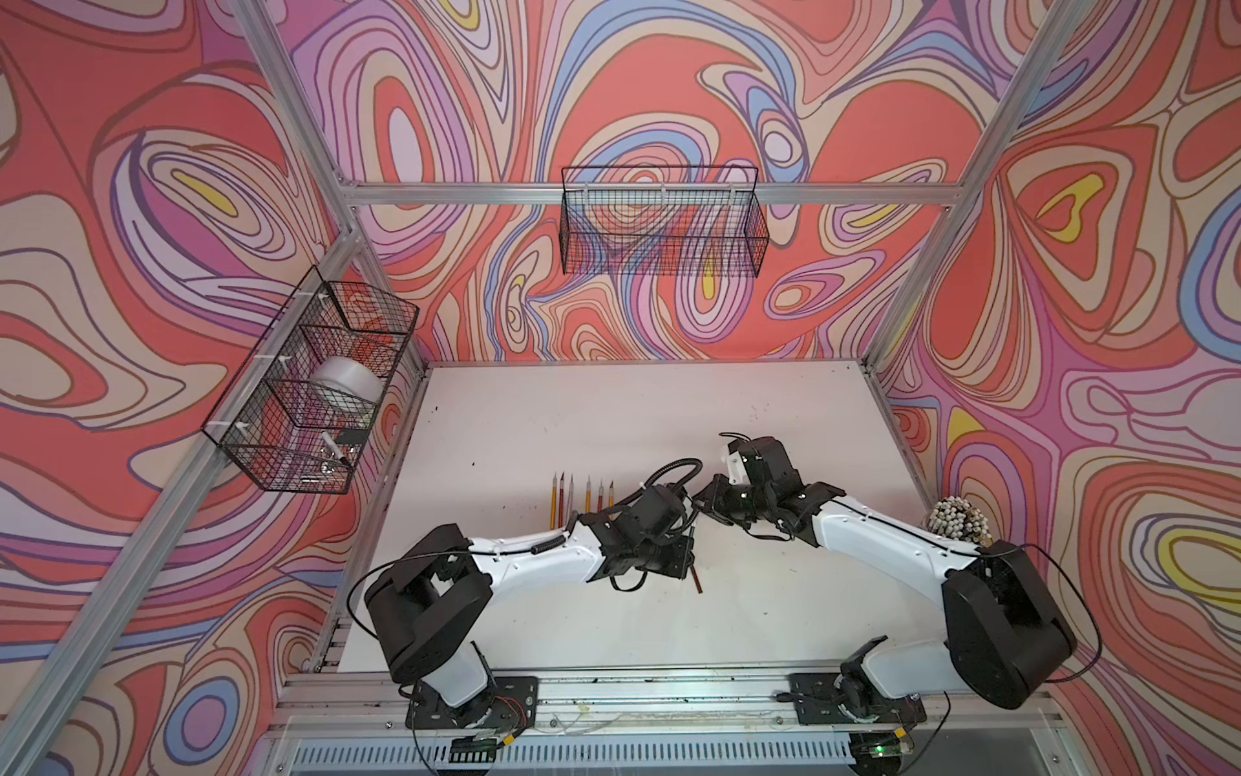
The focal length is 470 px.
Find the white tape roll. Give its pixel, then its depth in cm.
(344, 380), 75.7 cm
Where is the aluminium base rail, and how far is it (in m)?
(710, 714), 0.741 m
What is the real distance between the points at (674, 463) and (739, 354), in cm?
67.3
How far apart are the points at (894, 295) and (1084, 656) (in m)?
0.762
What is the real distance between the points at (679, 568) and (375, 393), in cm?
54.9
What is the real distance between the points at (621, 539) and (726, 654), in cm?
32.9
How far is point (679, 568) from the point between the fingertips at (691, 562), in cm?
10.7
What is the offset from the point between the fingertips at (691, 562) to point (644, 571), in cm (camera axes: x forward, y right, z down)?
-9.5, -8.6, -1.6
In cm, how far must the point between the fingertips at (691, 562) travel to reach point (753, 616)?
15.0
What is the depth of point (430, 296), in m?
1.112
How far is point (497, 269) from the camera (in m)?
1.063
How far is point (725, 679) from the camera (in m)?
0.783
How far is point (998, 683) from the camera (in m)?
0.435
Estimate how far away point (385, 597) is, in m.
0.465
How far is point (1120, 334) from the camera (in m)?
0.636
